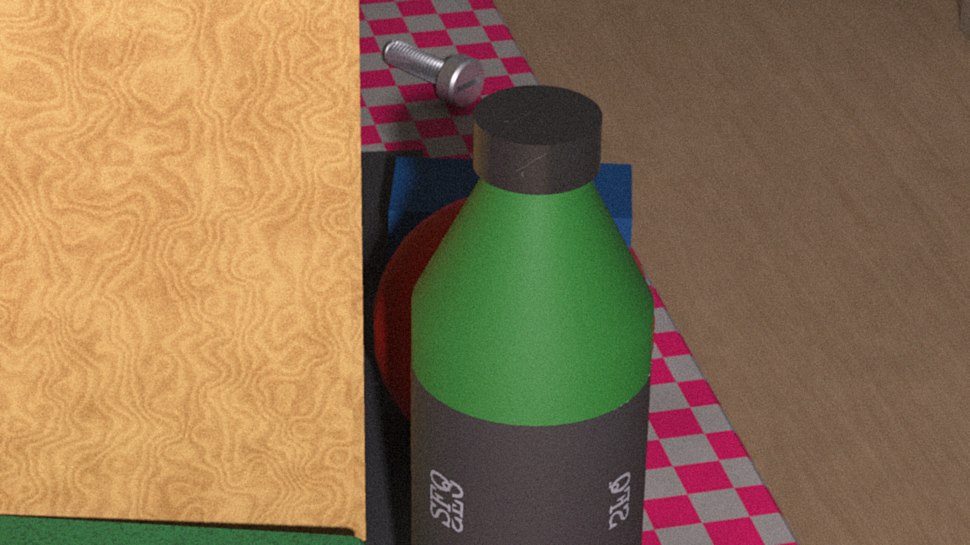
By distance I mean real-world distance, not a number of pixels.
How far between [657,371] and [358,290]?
0.151 metres

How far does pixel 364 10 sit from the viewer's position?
3.435 ft

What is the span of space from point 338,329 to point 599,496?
0.334 ft

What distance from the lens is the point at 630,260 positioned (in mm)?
633

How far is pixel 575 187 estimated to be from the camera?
2.005 feet

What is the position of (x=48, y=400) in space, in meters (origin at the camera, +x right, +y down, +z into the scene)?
(-0.116, 0.034, 0.706)

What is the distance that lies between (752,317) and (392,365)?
128.8 cm

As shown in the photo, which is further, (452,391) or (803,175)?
(803,175)

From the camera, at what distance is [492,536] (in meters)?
0.643

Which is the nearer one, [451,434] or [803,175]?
[451,434]

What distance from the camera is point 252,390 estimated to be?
714 millimetres

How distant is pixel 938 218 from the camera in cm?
215.9

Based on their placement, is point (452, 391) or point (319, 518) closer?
point (452, 391)

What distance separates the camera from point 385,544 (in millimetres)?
749

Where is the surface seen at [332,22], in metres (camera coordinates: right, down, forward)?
(-0.038, -0.062, 0.661)

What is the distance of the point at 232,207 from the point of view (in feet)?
2.244

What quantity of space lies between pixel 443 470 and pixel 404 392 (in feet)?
0.382
